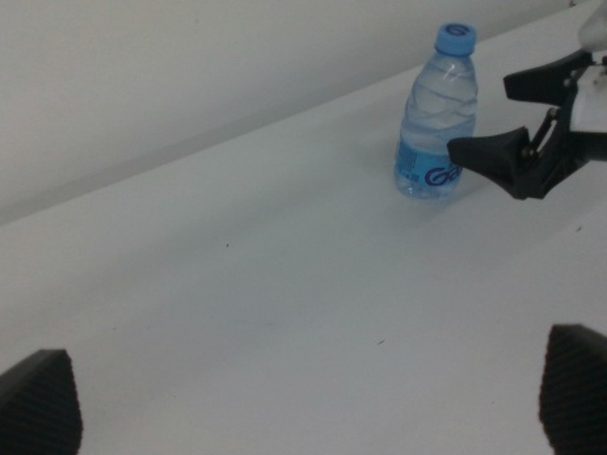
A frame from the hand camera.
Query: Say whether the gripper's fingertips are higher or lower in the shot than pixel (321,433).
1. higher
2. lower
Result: 1.
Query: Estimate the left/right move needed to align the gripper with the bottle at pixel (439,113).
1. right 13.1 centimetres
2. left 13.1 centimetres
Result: 1.
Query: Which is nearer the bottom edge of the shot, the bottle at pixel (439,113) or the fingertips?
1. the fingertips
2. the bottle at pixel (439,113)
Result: 1.
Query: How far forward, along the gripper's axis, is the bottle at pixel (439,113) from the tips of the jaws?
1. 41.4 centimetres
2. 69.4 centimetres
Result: 1.
